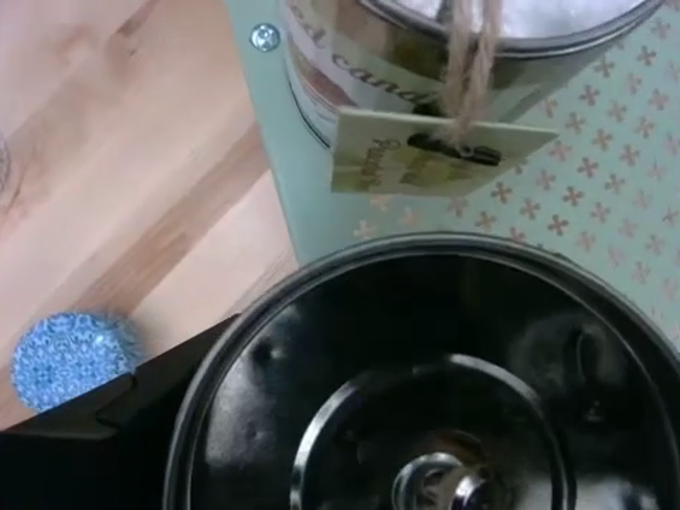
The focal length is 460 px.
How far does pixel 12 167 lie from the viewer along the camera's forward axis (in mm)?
311

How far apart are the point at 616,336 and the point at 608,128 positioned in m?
0.117

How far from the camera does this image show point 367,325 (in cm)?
8.1

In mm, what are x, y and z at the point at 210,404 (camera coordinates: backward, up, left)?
(-78, -25, 22)

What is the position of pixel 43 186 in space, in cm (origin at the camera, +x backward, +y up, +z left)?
(-31.1, 4.5, 19.4)

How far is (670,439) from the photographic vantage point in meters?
0.069

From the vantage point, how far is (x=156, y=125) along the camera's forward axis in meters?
0.313

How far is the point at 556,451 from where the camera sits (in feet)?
0.257

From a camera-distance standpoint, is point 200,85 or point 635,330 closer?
point 635,330

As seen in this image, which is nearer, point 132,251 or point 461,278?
point 461,278

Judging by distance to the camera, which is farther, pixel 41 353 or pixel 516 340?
pixel 41 353

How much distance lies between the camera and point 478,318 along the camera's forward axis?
0.262 feet

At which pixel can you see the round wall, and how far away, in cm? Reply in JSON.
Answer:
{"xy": [220, 383], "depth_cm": 7.8}

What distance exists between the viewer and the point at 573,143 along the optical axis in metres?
0.162

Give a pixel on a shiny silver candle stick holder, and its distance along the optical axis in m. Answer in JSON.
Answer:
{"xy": [445, 411], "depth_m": 0.080}

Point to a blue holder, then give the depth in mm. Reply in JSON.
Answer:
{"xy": [74, 359], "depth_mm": 261}

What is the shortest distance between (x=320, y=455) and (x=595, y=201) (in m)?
0.137

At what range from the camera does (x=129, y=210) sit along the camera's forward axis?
1.021ft

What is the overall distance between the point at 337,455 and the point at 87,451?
4.2 cm

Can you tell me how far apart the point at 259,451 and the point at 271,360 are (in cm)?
1.6
